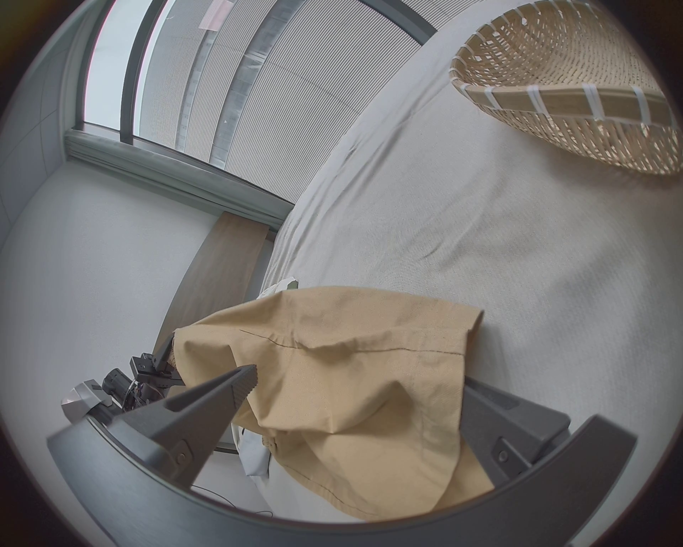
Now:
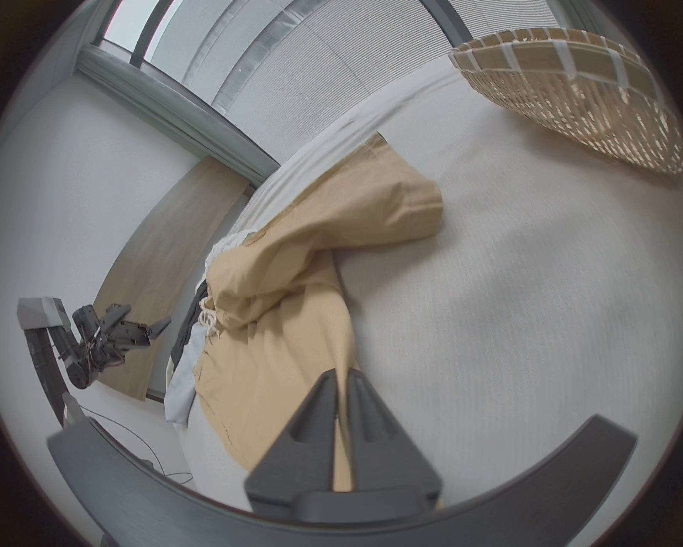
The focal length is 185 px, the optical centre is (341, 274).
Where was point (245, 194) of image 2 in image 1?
[268, 239]
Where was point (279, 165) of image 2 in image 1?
[292, 204]
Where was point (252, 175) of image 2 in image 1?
[269, 220]
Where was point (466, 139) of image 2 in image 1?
[489, 166]
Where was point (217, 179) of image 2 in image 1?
[239, 232]
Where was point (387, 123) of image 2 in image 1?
[395, 150]
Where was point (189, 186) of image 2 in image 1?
[214, 244]
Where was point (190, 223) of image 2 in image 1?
[224, 279]
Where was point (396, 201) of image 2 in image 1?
moved
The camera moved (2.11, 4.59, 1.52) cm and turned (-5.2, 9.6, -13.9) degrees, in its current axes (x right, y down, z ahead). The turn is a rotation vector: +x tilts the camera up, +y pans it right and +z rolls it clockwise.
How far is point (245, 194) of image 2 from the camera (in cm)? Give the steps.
Match in image 1: (268, 239)
Lens distortion: too large to triangulate
Estimated depth ≈ 125.2 cm
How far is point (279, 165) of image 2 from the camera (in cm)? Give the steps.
Match in image 1: (292, 204)
Lens distortion: too large to triangulate
Estimated depth ≈ 114.5 cm
